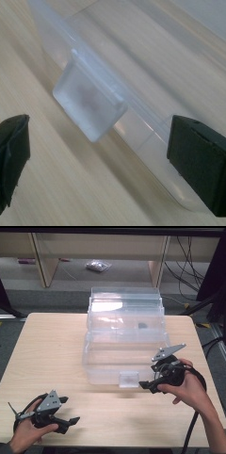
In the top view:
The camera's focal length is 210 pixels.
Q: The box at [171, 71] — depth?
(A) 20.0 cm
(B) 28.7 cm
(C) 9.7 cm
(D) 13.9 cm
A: B
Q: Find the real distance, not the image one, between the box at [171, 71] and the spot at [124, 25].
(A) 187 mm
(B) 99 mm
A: B
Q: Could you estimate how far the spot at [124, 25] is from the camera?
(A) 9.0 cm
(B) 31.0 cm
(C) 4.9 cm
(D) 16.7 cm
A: B
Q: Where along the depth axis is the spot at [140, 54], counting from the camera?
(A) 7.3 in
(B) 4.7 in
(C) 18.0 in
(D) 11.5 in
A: D
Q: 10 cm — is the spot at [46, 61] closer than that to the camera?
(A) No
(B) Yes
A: A
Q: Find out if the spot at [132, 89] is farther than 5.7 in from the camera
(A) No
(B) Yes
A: B
